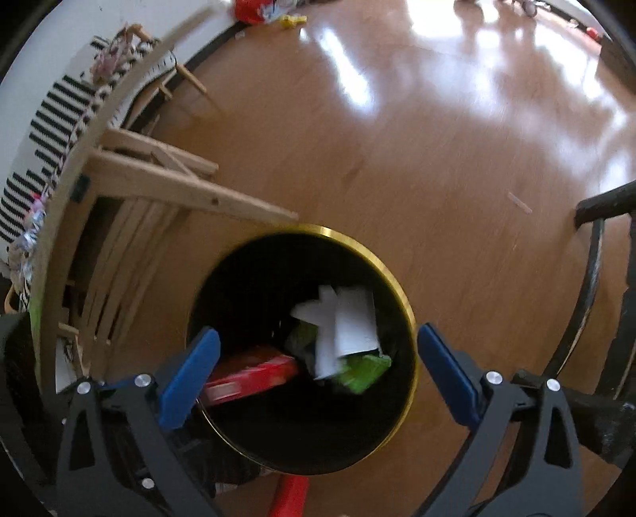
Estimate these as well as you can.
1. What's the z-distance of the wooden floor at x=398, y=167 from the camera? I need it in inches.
~20 in
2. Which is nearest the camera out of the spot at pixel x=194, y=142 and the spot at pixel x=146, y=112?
The spot at pixel x=194, y=142
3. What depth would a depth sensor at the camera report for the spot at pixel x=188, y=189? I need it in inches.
~12 in
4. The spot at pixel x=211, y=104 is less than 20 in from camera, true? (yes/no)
No
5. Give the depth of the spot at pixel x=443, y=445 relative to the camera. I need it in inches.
~13 in
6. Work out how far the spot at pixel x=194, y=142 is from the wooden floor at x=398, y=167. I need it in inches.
~31 in
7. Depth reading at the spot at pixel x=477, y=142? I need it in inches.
~18 in
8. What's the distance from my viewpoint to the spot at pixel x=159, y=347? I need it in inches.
~23 in
